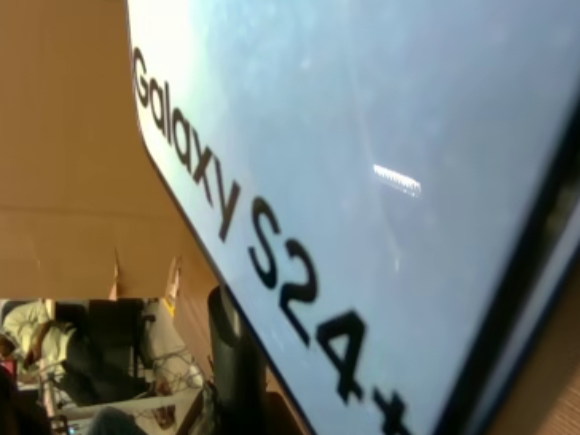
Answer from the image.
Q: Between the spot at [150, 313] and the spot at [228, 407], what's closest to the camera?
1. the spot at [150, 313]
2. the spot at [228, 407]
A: 2. the spot at [228, 407]
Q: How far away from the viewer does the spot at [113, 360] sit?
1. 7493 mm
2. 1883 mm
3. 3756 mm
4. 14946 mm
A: 3. 3756 mm
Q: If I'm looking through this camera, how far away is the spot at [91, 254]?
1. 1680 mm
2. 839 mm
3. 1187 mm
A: 2. 839 mm
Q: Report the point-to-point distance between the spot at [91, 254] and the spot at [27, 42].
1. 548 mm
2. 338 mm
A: 2. 338 mm
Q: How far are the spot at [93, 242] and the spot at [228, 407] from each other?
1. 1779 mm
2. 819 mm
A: 2. 819 mm
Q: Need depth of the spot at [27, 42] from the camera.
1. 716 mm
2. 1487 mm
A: 1. 716 mm
